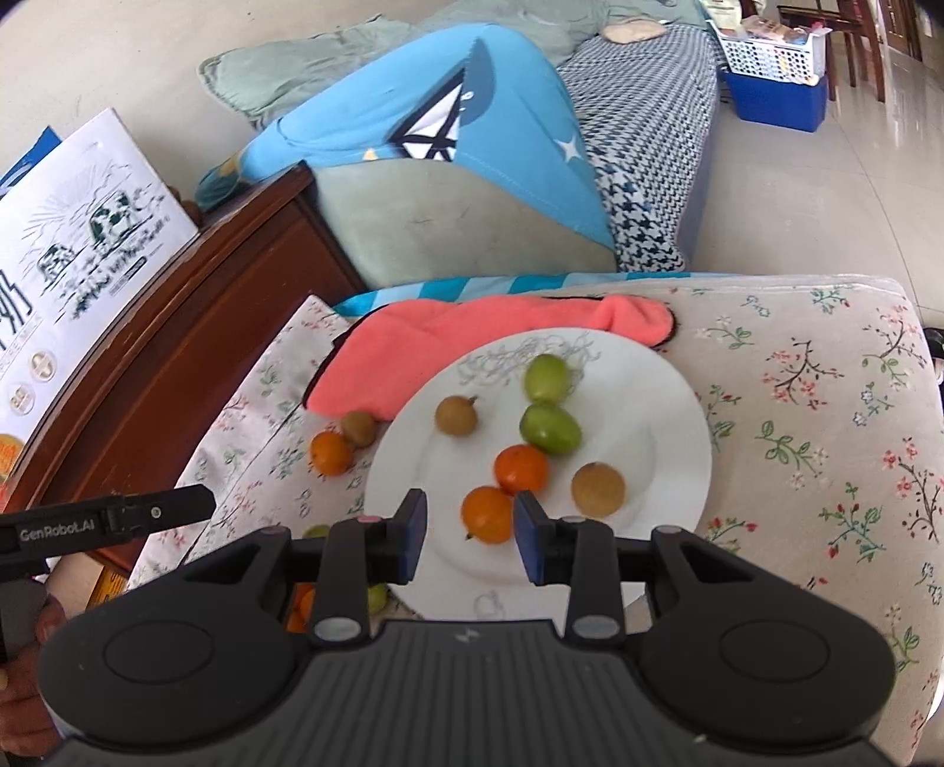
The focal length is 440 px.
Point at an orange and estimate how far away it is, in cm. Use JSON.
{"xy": [487, 507], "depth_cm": 21.3}
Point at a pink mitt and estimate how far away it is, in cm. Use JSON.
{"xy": [401, 344], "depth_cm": 34.9}
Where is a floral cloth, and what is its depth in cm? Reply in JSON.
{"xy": [811, 376], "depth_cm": 20.7}
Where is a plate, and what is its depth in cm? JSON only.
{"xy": [641, 419], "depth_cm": 23.7}
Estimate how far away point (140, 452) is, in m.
0.339
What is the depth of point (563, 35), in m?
0.974
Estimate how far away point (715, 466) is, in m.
0.206
